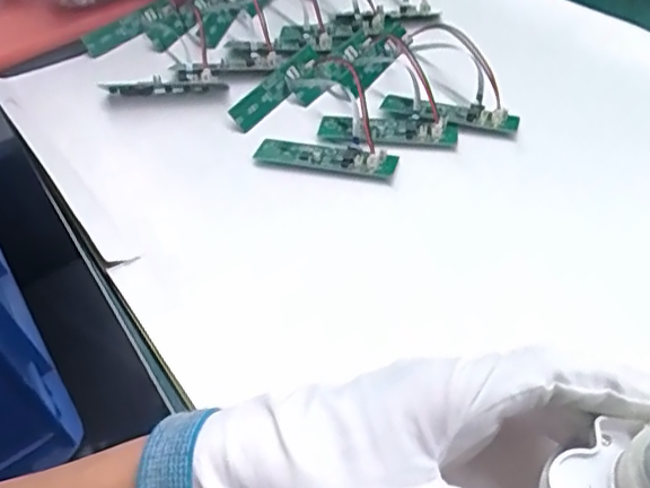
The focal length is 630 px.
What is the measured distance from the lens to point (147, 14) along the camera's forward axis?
49.5cm

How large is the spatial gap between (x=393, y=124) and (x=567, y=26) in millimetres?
207

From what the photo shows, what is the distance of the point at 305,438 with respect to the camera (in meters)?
0.191

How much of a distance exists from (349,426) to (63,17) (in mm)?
456

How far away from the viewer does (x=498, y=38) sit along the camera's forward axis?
1.564 feet

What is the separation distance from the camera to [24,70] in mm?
457

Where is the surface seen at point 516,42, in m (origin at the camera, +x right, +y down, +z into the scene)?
(0.147, -0.155, 0.482)

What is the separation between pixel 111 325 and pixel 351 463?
2.085 ft

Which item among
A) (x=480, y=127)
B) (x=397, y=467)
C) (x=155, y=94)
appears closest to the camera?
(x=397, y=467)

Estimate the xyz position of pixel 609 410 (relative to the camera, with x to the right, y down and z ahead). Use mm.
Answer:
(85, 50, 188)

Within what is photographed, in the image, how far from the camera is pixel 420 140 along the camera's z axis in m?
0.374

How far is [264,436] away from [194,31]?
37.4cm

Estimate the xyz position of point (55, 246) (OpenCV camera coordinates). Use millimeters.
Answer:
(-339, 4, 791)

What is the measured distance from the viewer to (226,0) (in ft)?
1.662

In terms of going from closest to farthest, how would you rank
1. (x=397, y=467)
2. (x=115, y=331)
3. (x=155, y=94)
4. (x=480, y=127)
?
(x=397, y=467)
(x=480, y=127)
(x=155, y=94)
(x=115, y=331)

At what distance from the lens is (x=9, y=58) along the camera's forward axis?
47.7 centimetres

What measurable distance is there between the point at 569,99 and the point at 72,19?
40.1 cm

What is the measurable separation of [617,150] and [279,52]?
27.2 cm

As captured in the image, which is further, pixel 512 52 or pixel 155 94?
pixel 512 52

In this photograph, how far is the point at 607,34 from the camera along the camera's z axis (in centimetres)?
49.3

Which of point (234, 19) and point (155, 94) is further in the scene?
point (234, 19)

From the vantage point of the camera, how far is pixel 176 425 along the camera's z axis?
210 mm

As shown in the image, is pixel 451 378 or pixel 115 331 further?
pixel 115 331
